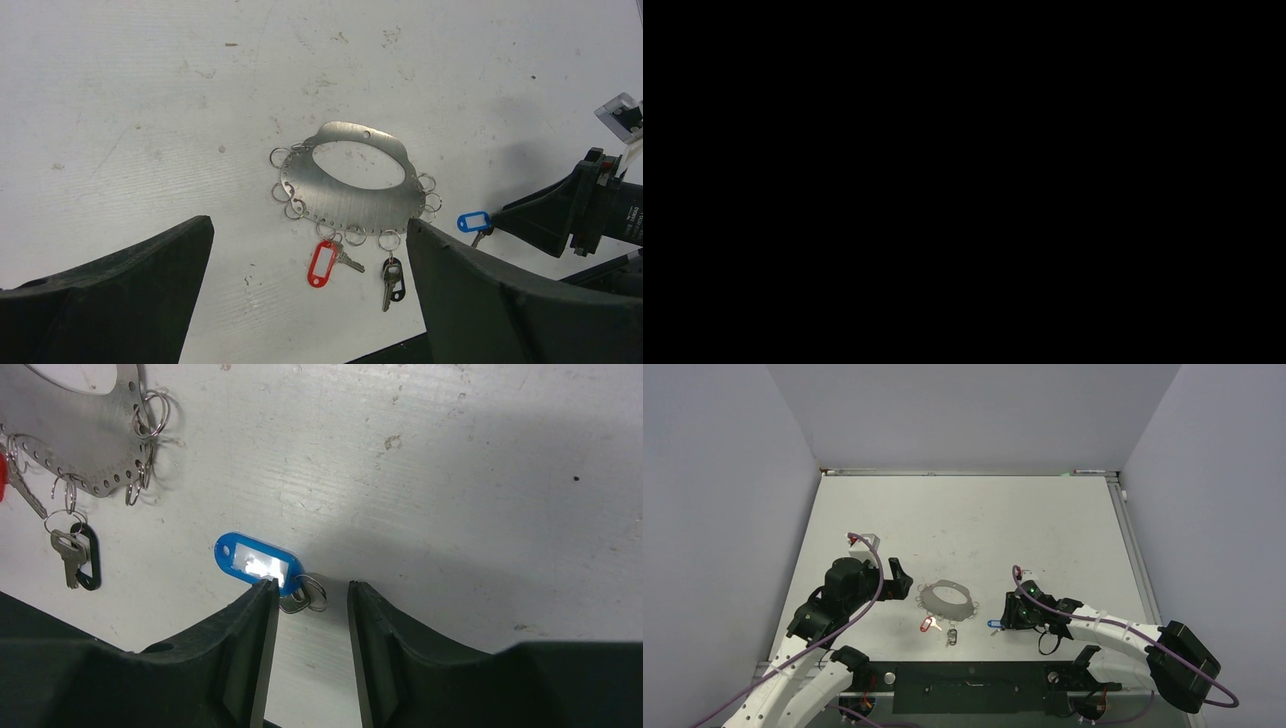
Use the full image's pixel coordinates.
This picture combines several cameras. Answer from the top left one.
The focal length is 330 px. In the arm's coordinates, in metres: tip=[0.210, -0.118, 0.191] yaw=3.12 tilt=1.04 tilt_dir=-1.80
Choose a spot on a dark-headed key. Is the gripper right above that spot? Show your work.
Dark-headed key: at (393, 277)
Going straight down, the gripper lands at: (254, 224)
Gap right in the picture: about 0.152 m
Gap up in the picture: about -0.056 m
Picture right, in the arm's axes = (cos(yaw), sin(yaw)) = (cos(3.12), sin(3.12)) = (-1.000, 0.022)
Picture up, in the arm's axes = (-sin(yaw), cos(yaw)) = (-0.022, -1.000)
Move = gap right * picture right + gap up * picture up = 0.152 * (-1.000, 0.022) + (-0.056) * (-0.022, -1.000) = (-0.151, 0.059) m
New position = tip + move = (0.210, -0.118) + (-0.151, 0.059) = (0.059, -0.059) m
Distance to move = sqrt((-0.151)^2 + 0.059^2) = 0.162 m
Lined up (within 0.02 m)? 0.162 >= 0.02, so no
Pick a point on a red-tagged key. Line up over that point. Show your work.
Red-tagged key: at (321, 264)
Going straight down, the gripper lands at: (254, 224)
Gap right in the picture: about 0.070 m
Gap up in the picture: about -0.040 m
Picture right, in the arm's axes = (cos(yaw), sin(yaw)) = (cos(3.12), sin(3.12)) = (-1.000, 0.022)
Picture up, in the arm's axes = (-sin(yaw), cos(yaw)) = (-0.022, -1.000)
Move = gap right * picture right + gap up * picture up = 0.070 * (-1.000, 0.022) + (-0.040) * (-0.022, -1.000) = (-0.069, 0.042) m
New position = tip + move = (0.210, -0.118) + (-0.069, 0.042) = (0.141, -0.076) m
Distance to move = sqrt((-0.069)^2 + 0.042^2) = 0.081 m
Lined up to begin with (within 0.02 m)? 0.081 >= 0.02, so no
